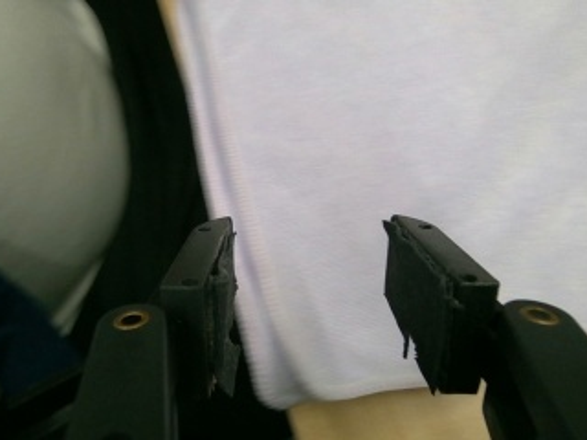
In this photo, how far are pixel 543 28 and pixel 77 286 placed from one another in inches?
14.19

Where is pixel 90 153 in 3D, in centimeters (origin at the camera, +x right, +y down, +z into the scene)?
(-13.9, -4.6, 26.8)

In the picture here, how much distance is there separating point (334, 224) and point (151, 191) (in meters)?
0.151

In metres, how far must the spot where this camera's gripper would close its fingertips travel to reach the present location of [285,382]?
0.101

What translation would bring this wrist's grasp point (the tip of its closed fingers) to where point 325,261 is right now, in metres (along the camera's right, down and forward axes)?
(0.012, 0.015, 0.094)

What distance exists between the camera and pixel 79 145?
0.860 ft

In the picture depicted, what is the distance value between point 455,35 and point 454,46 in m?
0.011

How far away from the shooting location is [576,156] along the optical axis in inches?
9.08

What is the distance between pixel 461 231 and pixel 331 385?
105 mm

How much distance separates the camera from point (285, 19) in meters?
0.283

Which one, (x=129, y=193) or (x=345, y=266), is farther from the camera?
(x=129, y=193)

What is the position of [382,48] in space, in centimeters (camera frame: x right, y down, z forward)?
(6.0, -11.5, 27.0)

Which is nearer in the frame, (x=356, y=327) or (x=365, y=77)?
(x=356, y=327)

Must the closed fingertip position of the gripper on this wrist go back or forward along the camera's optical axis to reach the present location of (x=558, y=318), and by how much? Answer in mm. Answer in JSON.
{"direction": "back", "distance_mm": 45}

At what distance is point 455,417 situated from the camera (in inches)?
7.11

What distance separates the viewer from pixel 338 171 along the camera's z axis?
0.748ft

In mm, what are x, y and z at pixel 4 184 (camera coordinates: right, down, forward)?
(-166, -21, 221)

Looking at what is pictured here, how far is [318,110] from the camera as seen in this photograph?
0.246 meters

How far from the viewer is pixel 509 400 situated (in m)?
0.067

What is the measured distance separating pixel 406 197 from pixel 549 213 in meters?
0.075

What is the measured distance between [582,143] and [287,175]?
171mm

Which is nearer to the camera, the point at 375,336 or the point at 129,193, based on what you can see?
the point at 375,336

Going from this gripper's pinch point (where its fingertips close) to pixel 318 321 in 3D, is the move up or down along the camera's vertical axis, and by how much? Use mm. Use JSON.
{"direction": "down", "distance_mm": 43}

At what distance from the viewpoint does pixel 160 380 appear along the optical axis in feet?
0.176

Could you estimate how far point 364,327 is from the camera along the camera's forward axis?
192mm
